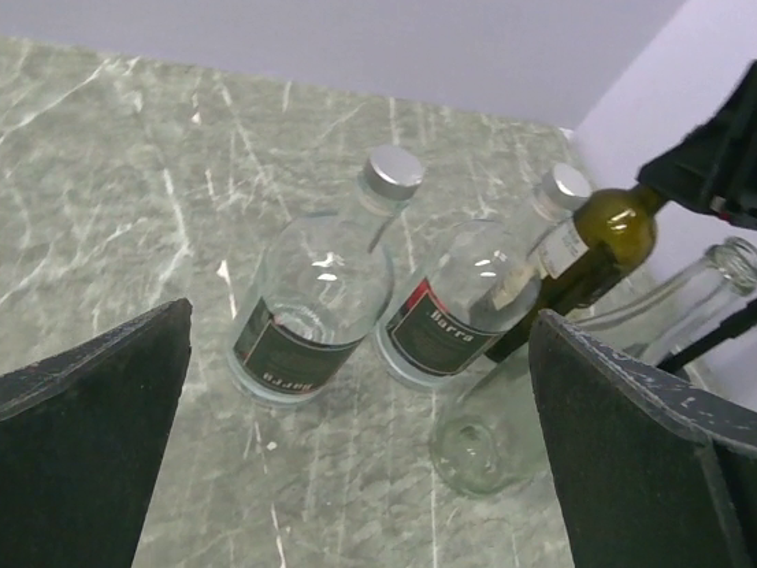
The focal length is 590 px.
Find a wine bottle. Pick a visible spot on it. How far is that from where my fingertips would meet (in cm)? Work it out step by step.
Where the fingertips would meet: at (358, 317), depth ≈ 14.9 cm
Wine bottle: at (596, 249), depth ≈ 48.0 cm
Ahead = object depth - fingertip depth = 48.0 - 14.9 = 33.1 cm
Right of the fingertips ≈ 17.9 cm
Down from the fingertips ≈ -1.6 cm
Distance = √(ahead² + right² + down²) = √(33.1² + 17.9² + (-1.6)²) = 37.7 cm
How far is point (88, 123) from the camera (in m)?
0.566
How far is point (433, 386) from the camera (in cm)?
53.9
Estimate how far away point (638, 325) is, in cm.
36.1
